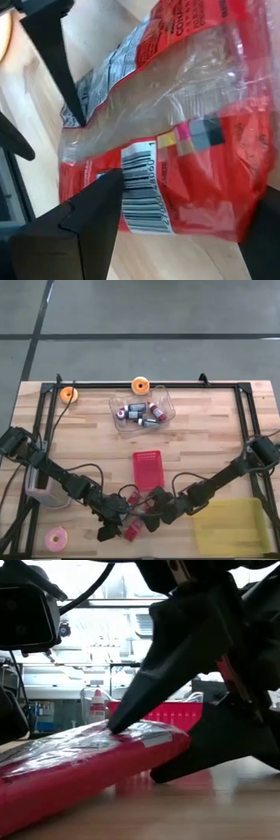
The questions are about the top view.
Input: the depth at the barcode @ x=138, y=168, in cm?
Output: 10.3
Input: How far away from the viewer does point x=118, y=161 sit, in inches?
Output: 4.6
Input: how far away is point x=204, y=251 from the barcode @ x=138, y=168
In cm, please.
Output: 5.0
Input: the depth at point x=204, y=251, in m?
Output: 0.112
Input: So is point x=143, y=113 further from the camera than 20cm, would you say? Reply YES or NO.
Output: NO
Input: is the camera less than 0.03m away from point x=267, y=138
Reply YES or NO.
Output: NO
